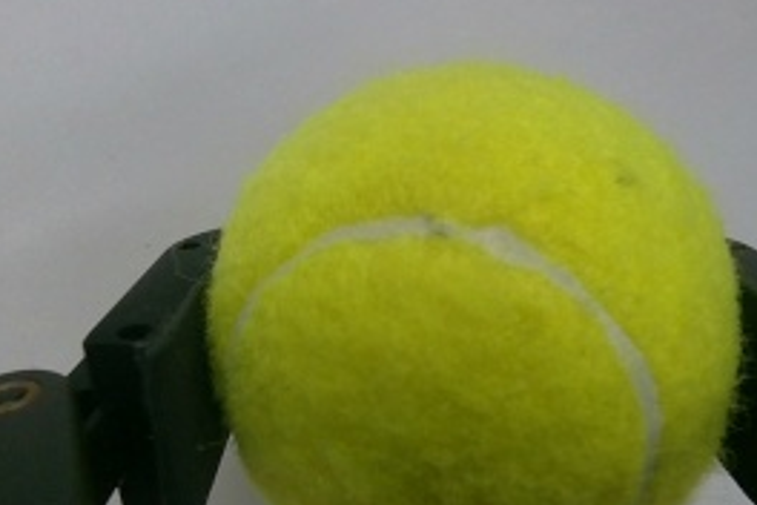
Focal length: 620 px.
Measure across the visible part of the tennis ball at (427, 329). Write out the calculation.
True size: about 6.6 cm
Opposite edges: (210, 329), (738, 329)
Size in pixels = 738 - 210 = 528 px
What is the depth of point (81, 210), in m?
0.14
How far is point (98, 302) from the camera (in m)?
0.14
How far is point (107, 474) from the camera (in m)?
0.08
